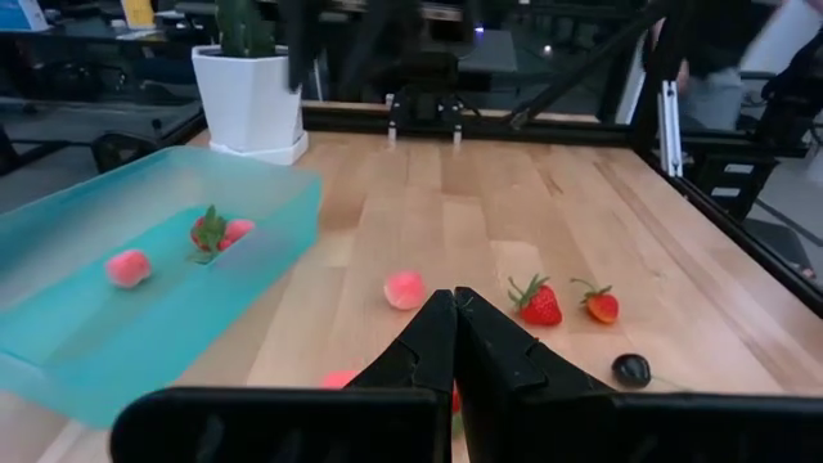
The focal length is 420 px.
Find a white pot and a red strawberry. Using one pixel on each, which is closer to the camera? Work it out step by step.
White pot: pixel (250, 102), depth ≈ 51.3 cm
Red strawberry: pixel (535, 301), depth ≈ 32.8 cm
Comparison: 32.8 < 51.3
Closer to the camera: red strawberry
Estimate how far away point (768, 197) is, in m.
2.637
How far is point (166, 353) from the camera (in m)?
0.268
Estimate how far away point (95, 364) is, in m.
0.221
